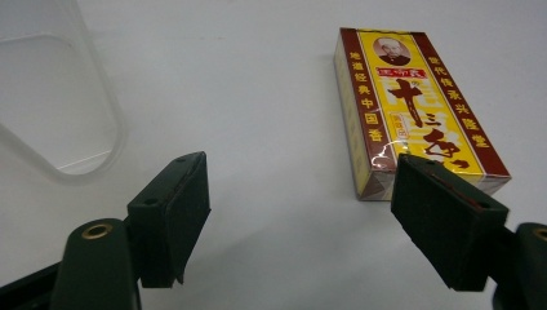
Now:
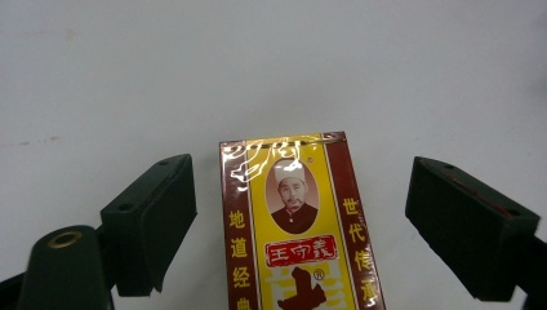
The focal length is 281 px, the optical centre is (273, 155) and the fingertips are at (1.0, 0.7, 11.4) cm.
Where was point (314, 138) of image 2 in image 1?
[404, 32]
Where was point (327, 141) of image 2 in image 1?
[412, 33]
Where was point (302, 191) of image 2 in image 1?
[398, 50]
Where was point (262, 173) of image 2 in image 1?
[370, 41]
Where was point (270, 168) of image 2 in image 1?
[375, 39]
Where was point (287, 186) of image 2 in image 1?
[387, 47]
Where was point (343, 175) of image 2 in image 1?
[426, 47]
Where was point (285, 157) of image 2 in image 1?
[385, 37]
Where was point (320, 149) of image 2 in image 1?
[408, 36]
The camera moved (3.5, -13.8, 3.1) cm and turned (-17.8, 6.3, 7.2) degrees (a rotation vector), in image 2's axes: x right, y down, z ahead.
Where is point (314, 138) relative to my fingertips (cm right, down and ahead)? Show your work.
In image 1: (404, 32)
Lens distortion: small
Without the rotation = (404, 32) rotated by (17.8, -6.3, -7.2) degrees = (367, -101)
Shift in y = -101 − 138 = -239 px
Pixels from centre = -101 − 155 = -256 px
Depth = (focal length × move down − pixels from centre × move ahead) / shift = (281 × (-13.8) − (-256) × 3.1) / (-239) = (-3877.8 − (-793.6)) / (-239) = -3084.2 / (-239) = 12.9 cm
Right of the camera = (x − centre x) × depth / focal length = (314 − 273) × 12.9 / 281 = 1.9 cm
Down from the camera = (y − centre y) × depth / focal length = (138 − 155) × 12.9 / 281 = -0.8 cm
Offset = (right, down, depth) − fingertips = (1.9, -0.8, 12.9) − (1.0, 0.7, 11.4) = (0.9, -1.5, 1.5) cm
Between the fingers? no
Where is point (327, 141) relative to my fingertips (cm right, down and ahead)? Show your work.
In image 1: (412, 33)
Lens distortion: small
Without the rotation = (412, 33) rotated by (17.8, -6.3, -7.2) degrees = (376, -100)
Shift in y = -100 − 141 = -241 px
Pixels from centre = -100 − 155 = -255 px
Depth = (focal length × move down − pixels from centre × move ahead) / shift = (281 × (-13.8) − (-255) × 3.1) / (-241) = (-3877.8 − (-790.5)) / (-241) = -3087.3 / (-241) = 12.8 cm
Right of the camera = (x − centre x) × depth / focal length = (327 − 273) × 12.8 / 281 = 2.5 cm
Down from the camera = (y − centre y) × depth / focal length = (141 − 155) × 12.8 / 281 = -0.6 cm
Offset = (right, down, depth) − fingertips = (2.5, -0.6, 12.8) − (1.0, 0.7, 11.4) = (1.5, -1.3, 1.4) cm
Between the fingers? no
